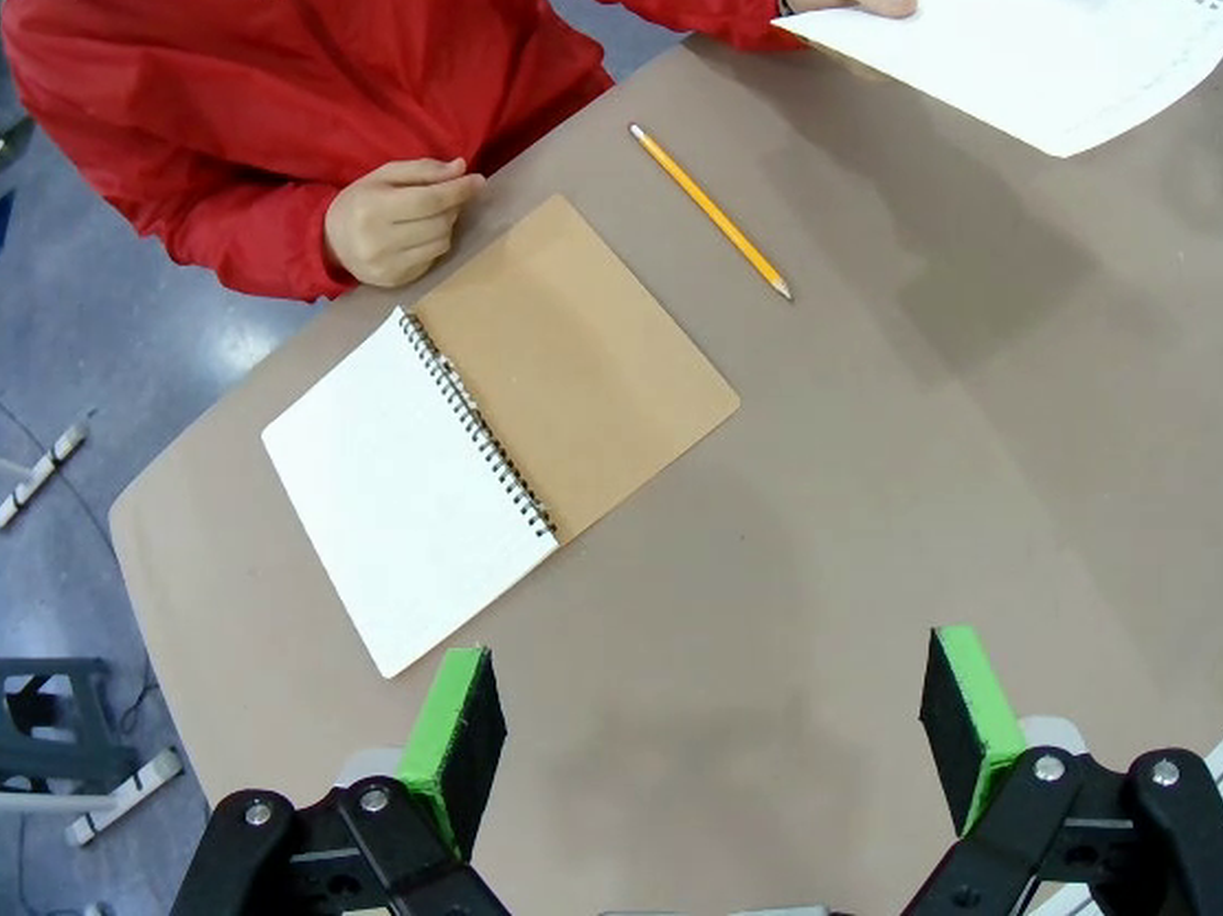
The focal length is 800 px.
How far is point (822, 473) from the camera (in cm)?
43.5
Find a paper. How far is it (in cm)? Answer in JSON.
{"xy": [416, 530], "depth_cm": 48.4}
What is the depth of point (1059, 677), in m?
0.364
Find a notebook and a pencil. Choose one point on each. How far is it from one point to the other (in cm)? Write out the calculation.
Notebook: at (510, 409), depth ≈ 49.7 cm
Pencil: at (710, 207), depth ≈ 50.0 cm
Offset across the image ≈ 18.1 cm
Depth offset = 50.0 - 49.7 = 0.3 cm
Total distance = √(offset across the image² + depth offset²) = √(18.1² + 0.3²) = 18.1 cm
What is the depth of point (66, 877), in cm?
142.1
